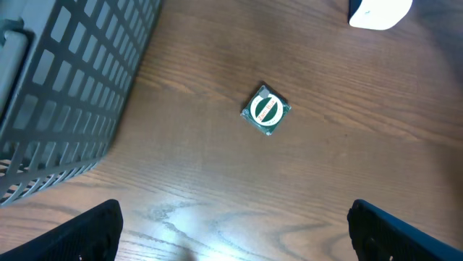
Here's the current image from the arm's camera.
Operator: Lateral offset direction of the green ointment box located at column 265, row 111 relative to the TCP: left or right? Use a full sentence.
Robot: The green ointment box is positioned to the gripper's right.
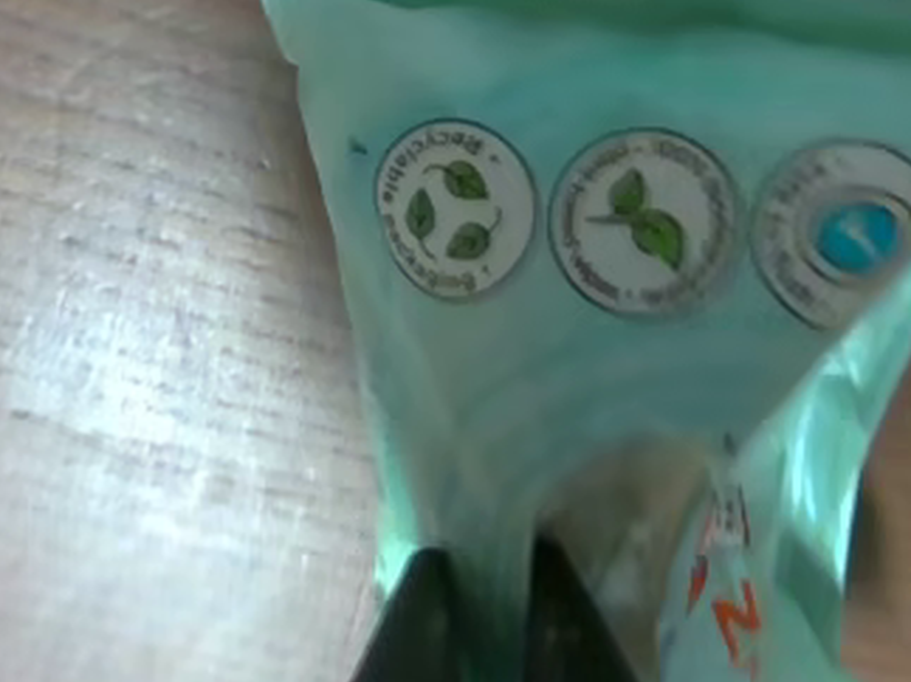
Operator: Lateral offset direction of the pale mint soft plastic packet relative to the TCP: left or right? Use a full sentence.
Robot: The pale mint soft plastic packet is positioned to the gripper's right.
